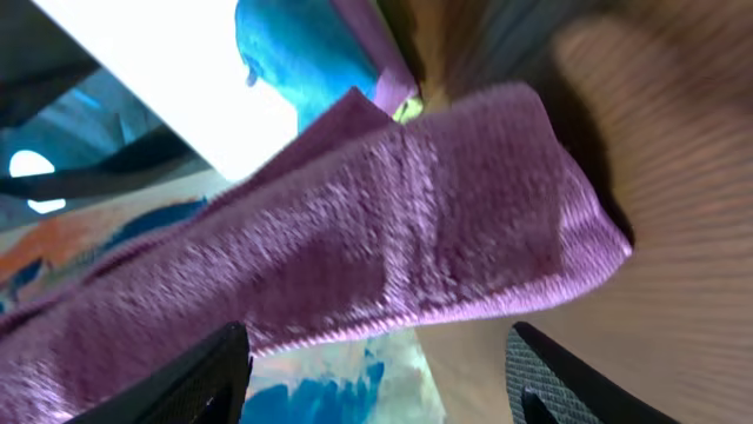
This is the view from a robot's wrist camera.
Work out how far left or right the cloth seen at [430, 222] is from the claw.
right by 0.019 m

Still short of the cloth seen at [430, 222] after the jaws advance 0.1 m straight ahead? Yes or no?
no

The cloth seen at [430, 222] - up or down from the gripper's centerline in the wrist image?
up

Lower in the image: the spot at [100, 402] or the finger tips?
the spot at [100, 402]

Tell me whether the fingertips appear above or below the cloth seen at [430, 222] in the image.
below

